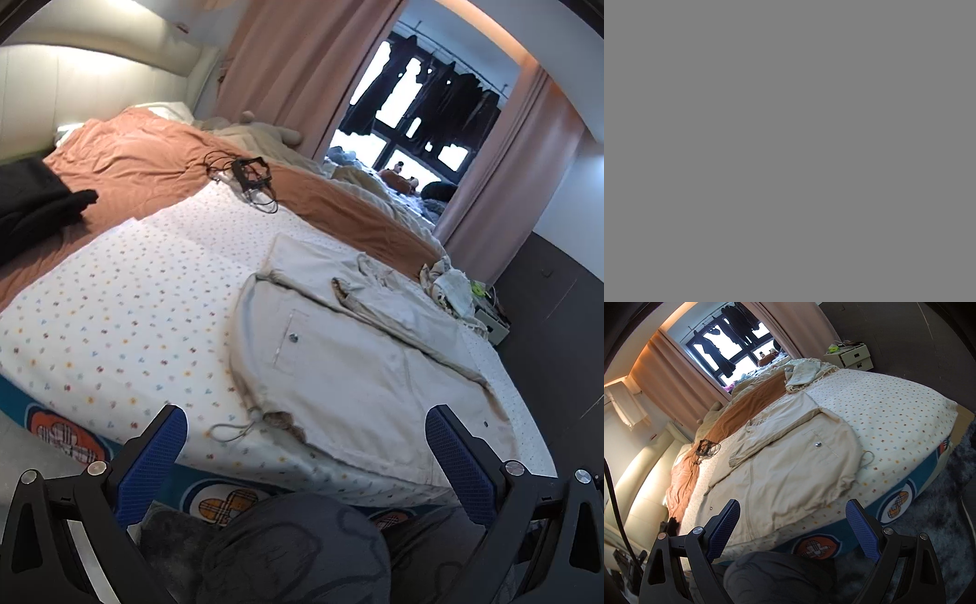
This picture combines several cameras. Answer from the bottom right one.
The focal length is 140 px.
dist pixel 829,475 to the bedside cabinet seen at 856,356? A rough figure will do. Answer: around 62 inches
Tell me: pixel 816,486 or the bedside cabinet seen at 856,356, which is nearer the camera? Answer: pixel 816,486
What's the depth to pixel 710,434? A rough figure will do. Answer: around 41 inches
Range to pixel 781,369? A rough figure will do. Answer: around 38 inches
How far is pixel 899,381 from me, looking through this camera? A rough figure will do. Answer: around 14 inches
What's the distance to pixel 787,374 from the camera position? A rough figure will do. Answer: around 36 inches
